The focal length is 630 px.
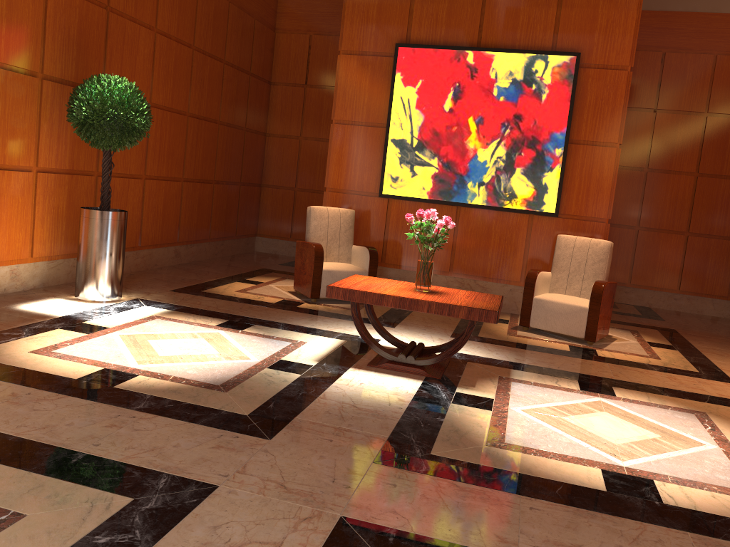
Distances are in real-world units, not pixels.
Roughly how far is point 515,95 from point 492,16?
918 mm

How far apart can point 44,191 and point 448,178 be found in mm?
4059

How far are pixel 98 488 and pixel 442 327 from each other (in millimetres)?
3963

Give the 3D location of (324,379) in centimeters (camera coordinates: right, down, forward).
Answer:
(-26, 83, 398)

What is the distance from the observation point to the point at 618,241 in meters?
8.76

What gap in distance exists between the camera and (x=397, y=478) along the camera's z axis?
8.94 ft

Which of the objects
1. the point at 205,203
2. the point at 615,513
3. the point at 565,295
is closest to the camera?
the point at 615,513

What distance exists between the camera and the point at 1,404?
3051 millimetres

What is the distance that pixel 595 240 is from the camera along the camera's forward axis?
6.27m

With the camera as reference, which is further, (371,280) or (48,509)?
(371,280)

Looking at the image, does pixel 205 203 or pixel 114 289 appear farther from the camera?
pixel 205 203

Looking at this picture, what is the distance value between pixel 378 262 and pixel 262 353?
2.52 m

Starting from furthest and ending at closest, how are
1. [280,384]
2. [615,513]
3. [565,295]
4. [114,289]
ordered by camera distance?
[565,295], [114,289], [280,384], [615,513]

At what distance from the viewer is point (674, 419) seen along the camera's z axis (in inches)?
155

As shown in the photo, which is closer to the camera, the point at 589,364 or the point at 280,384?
the point at 280,384

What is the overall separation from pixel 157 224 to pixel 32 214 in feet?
6.30

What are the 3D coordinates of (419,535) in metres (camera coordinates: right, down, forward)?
(0.20, 1.05, 2.30)

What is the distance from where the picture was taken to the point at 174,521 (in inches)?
87.3

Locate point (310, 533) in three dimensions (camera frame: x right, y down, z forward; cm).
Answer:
(-19, 101, 223)

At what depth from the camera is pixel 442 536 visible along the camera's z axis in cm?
231

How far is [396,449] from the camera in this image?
3.04m

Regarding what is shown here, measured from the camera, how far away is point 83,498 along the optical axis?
2301mm

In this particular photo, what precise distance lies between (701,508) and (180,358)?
118 inches
